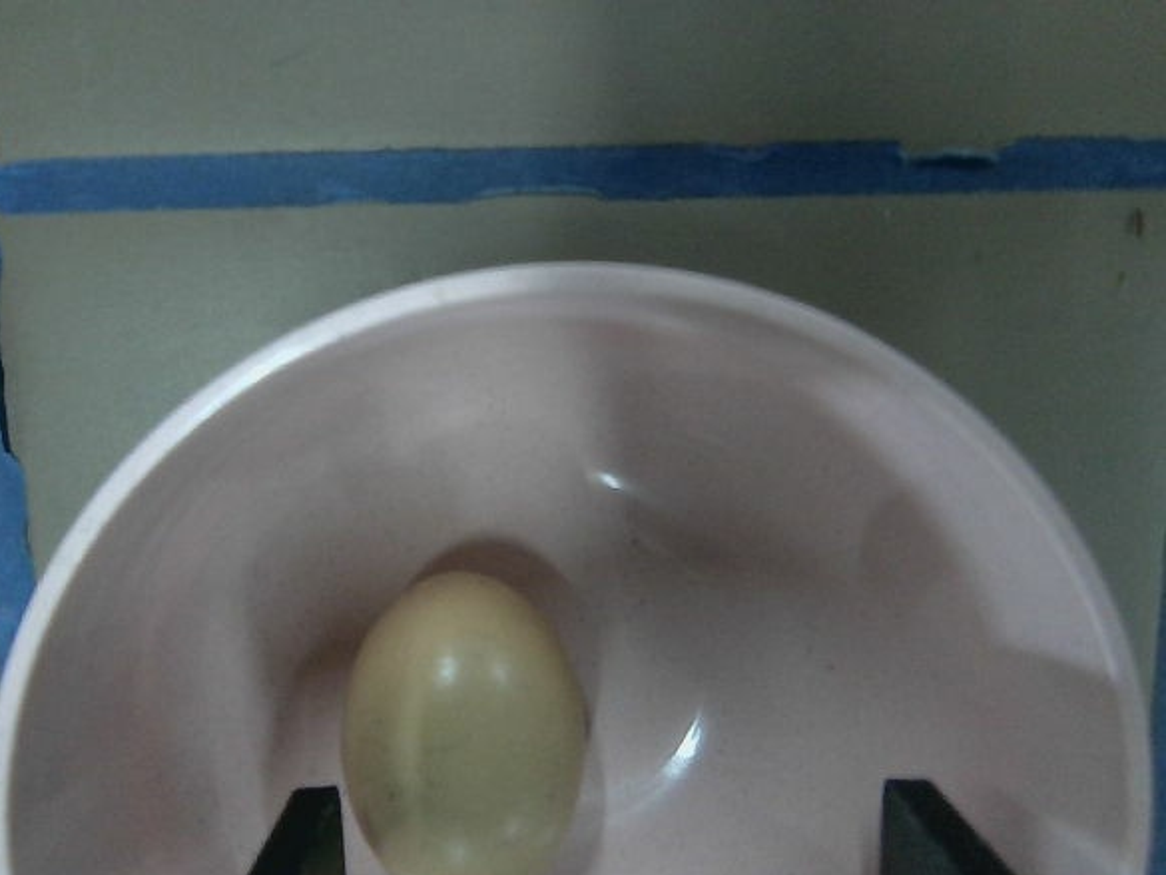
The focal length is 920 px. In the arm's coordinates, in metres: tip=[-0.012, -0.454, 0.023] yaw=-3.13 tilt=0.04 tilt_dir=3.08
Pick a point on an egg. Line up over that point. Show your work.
Egg: pixel (463, 718)
Where the gripper would land: (593, 761)
Error right in the picture ≈ -0.024 m
Error up in the picture ≈ 0.021 m
Picture right, in the arm's axes = (cos(yaw), sin(yaw)) = (cos(-3.13), sin(-3.13)) = (-1.000, -0.012)
Picture up, in the arm's axes = (-sin(yaw), cos(yaw)) = (0.012, -1.000)
Move = error right × picture right + error up × picture up = -0.024 × (-1.000, -0.012) + 0.021 × (0.012, -1.000) = (0.024, -0.021) m
New position = tip + move = (-0.012, -0.454) + (0.024, -0.021) = (0.012, -0.475) m
Distance to move = √(0.024² + (-0.021)²) = 0.032 m
Lined up before the move (within 0.02 m)? 0.032 ≥ 0.02, so no
